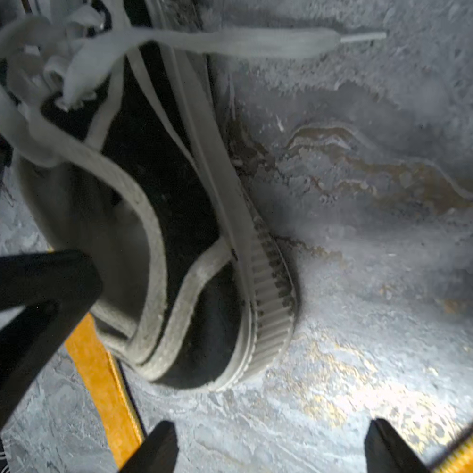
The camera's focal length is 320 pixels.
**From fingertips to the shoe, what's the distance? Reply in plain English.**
The distance from the fingertips to the shoe is 2.7 inches.

